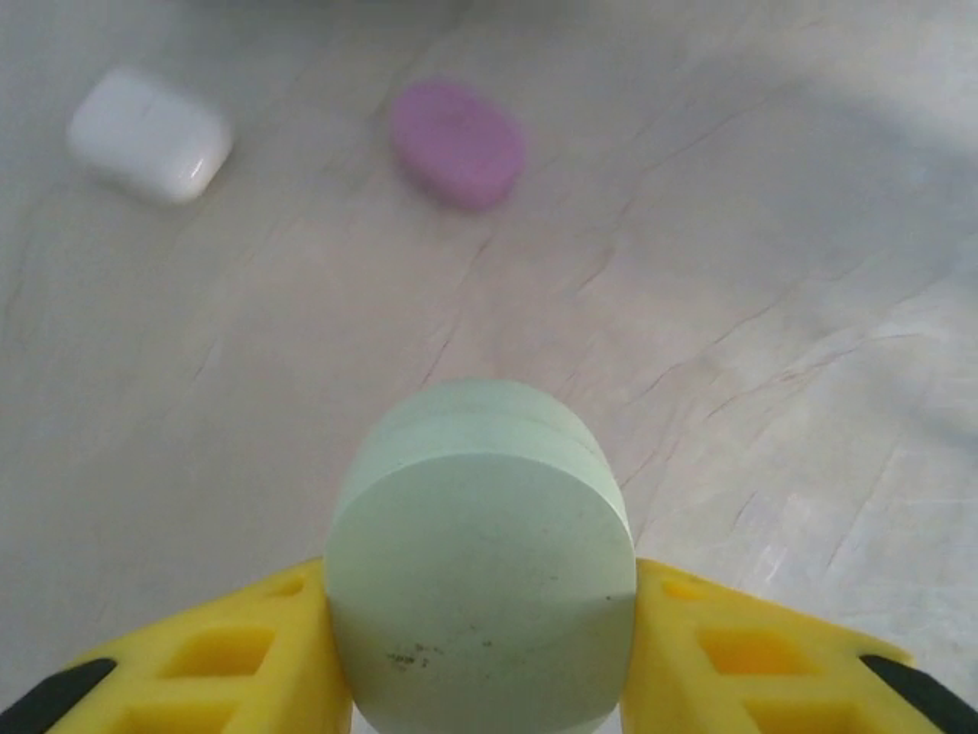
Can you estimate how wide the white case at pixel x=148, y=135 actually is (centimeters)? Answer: 5.9 cm wide.
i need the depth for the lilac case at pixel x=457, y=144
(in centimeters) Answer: Maybe 24.4 cm.
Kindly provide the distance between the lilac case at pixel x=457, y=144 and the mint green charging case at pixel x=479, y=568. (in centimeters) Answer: Looks like 20.8 cm.
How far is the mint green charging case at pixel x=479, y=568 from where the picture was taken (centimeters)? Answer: Somewhere near 7.1 cm.
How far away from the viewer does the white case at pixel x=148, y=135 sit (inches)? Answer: Depth: 9.4 in.
